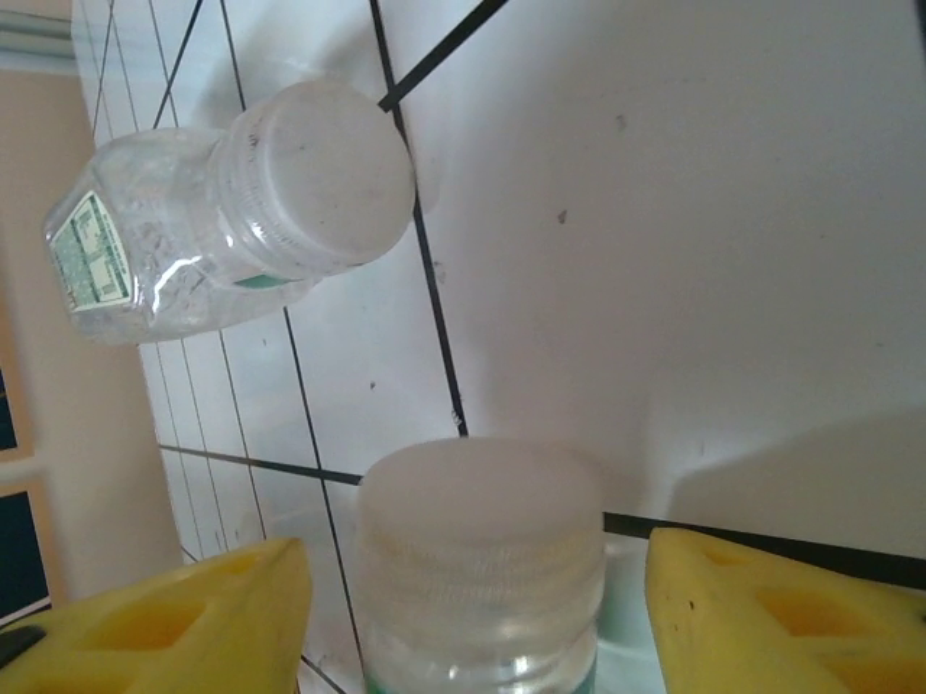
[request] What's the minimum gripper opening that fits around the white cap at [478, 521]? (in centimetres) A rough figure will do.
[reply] 4 cm
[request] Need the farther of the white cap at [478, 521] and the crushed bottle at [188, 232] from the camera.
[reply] the crushed bottle
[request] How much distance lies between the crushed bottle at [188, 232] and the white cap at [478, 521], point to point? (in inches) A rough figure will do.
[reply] 4 in
